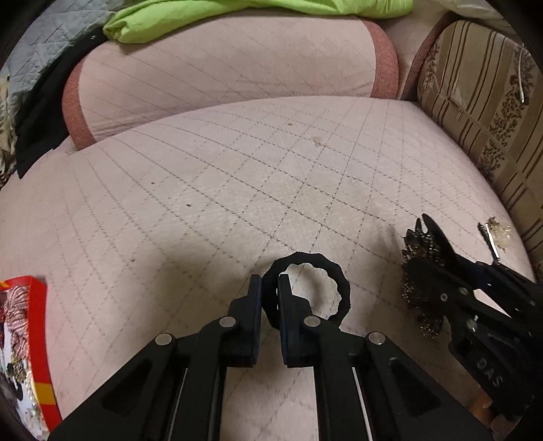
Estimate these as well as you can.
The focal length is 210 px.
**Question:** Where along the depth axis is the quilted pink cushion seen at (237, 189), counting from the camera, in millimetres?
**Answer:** 199 mm

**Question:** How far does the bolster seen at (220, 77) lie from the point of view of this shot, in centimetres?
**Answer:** 29.2 cm

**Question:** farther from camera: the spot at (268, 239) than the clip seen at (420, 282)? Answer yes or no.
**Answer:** yes

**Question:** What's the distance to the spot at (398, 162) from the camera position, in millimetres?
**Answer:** 224 mm

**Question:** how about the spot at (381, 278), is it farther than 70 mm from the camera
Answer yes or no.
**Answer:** yes

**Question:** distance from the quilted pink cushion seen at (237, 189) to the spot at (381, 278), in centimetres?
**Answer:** 15.6 cm

